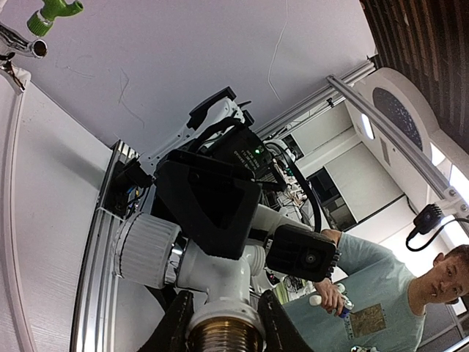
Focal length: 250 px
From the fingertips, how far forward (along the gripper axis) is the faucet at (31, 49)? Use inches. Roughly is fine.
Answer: Roughly 5 in.
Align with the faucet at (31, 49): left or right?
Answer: I'd say left.
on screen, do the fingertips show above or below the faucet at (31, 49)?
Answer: The fingertips appear below the faucet at (31, 49) in the picture.
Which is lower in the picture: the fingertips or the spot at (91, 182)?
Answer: In the picture, the fingertips appear lower than the spot at (91, 182).
